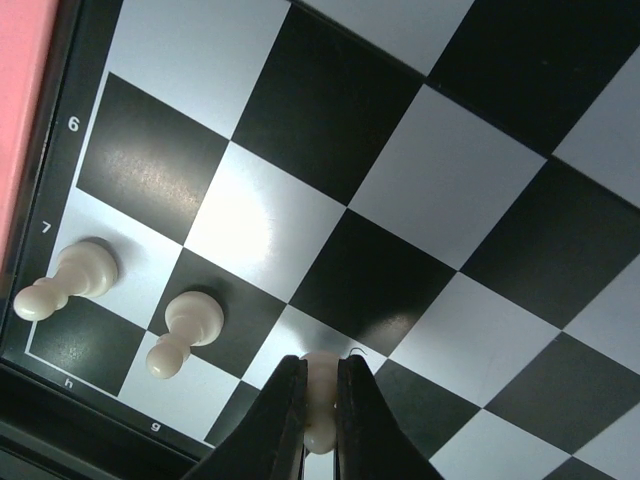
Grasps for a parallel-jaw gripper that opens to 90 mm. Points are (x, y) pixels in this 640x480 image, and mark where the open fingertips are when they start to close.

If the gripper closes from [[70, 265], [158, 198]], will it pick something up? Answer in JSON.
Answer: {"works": false, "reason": "misses"}

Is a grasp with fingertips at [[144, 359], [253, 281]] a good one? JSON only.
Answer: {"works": true}

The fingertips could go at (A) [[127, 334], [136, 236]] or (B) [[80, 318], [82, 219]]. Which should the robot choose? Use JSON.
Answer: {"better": "B", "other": "slips"}

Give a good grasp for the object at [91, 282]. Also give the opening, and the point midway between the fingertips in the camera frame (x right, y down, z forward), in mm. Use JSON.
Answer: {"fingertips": [[69, 213], [93, 326]], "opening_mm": 34, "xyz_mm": [-64, 9, 104]}

